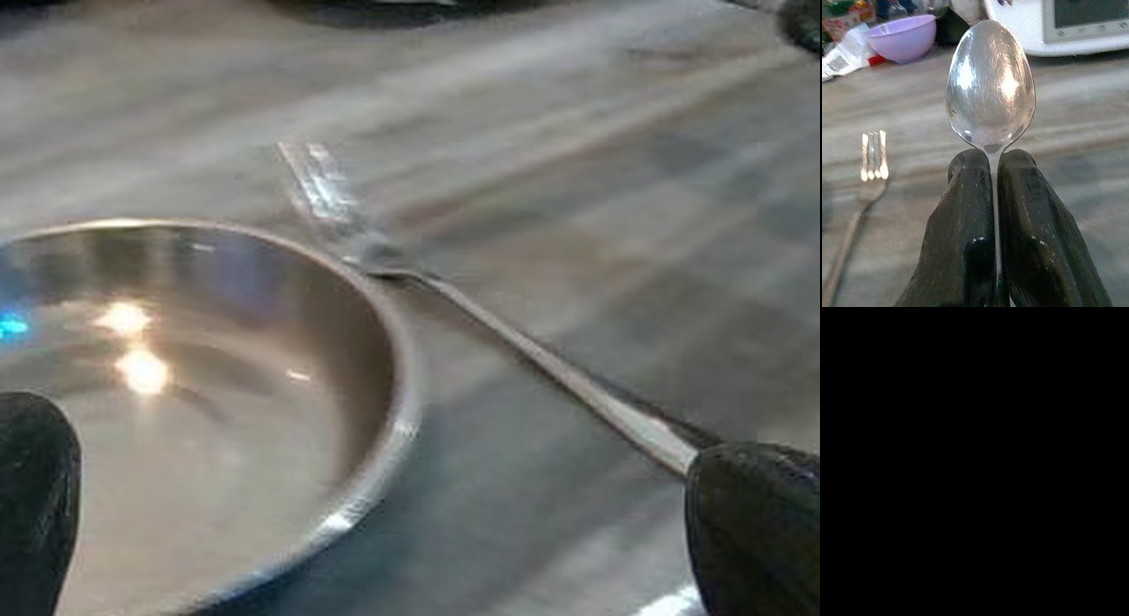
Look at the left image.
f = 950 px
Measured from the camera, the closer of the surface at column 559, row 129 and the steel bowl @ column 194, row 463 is the steel bowl @ column 194, row 463.
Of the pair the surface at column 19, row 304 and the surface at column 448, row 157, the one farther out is the surface at column 448, row 157.
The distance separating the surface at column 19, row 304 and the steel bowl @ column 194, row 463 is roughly 7.7 centimetres.
